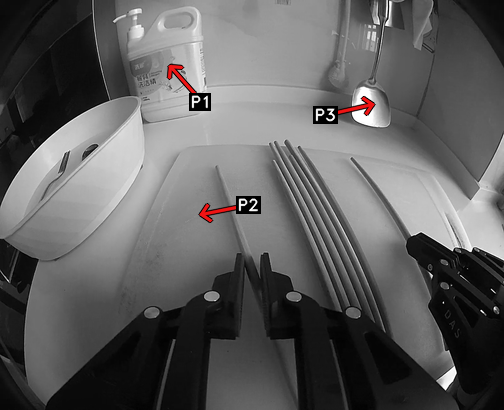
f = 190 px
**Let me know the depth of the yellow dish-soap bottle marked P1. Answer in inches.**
9.2 inches.

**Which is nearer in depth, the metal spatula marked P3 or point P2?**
Point P2.

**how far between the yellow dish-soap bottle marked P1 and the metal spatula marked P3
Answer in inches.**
14.5 inches.

